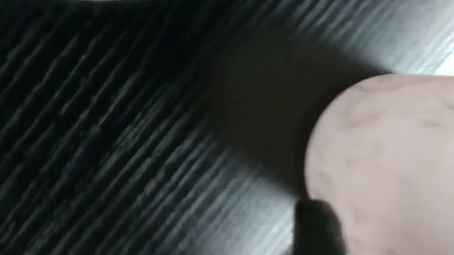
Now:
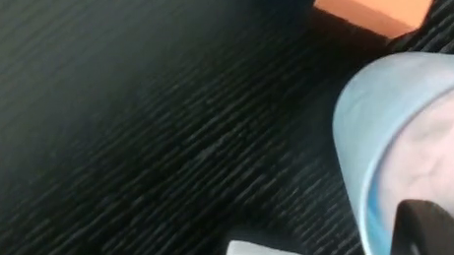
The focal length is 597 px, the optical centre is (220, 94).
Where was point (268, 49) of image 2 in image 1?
out of view
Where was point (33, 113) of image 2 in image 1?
out of view
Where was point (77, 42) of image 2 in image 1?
out of view
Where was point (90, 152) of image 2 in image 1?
out of view
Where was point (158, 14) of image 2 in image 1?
out of view
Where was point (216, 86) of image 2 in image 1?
out of view
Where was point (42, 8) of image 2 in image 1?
out of view
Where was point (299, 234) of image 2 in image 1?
out of view
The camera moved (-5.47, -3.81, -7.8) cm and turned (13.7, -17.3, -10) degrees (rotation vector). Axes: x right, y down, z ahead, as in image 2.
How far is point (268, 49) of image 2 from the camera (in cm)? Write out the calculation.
Match in image 1: out of view, so can't triangulate
Depth ≈ 27.4 cm
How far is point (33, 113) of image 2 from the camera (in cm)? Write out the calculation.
Match in image 1: out of view, so can't triangulate
Depth ≈ 27.1 cm
